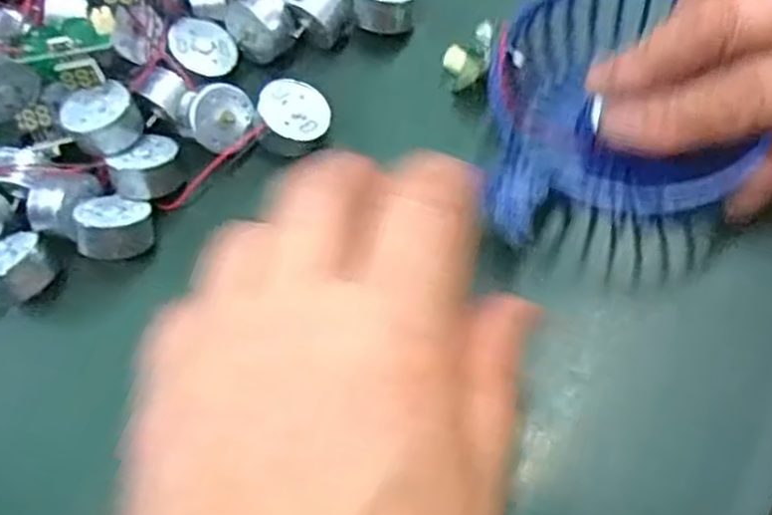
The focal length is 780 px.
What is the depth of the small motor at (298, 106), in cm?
27.4
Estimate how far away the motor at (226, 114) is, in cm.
27.3
